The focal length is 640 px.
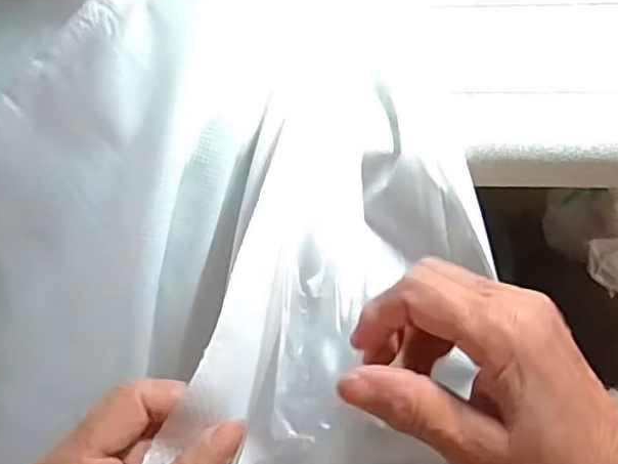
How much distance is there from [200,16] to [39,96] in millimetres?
103

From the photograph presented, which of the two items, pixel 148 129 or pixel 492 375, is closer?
pixel 492 375

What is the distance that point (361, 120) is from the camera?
0.360 m

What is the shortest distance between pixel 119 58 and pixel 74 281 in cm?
12.6

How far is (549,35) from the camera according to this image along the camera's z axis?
14.01 inches

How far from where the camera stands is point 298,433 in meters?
0.262

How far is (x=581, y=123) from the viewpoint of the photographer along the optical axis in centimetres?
32.6

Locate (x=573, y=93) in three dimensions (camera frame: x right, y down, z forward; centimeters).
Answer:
(14.7, -7.7, 33.4)

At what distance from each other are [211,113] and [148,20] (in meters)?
0.063

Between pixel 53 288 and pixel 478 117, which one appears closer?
pixel 478 117

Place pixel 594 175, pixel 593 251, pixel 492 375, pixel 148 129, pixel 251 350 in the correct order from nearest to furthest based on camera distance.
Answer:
pixel 492 375 < pixel 251 350 < pixel 594 175 < pixel 148 129 < pixel 593 251

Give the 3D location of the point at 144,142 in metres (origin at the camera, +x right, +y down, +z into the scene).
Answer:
(-0.086, -0.050, 0.372)

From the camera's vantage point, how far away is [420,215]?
0.351 m

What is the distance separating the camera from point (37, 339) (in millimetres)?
408

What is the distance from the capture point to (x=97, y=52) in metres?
0.377

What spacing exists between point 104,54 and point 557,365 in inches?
11.48

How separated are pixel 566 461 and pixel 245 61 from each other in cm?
25.6

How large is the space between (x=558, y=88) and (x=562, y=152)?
4.0cm

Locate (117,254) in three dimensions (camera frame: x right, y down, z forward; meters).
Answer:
(-0.102, 0.011, 0.382)

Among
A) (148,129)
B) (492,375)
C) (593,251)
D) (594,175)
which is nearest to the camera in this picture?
(492,375)

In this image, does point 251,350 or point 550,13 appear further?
point 550,13

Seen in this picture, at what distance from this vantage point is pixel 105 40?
37.5 cm

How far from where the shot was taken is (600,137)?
32.0 cm
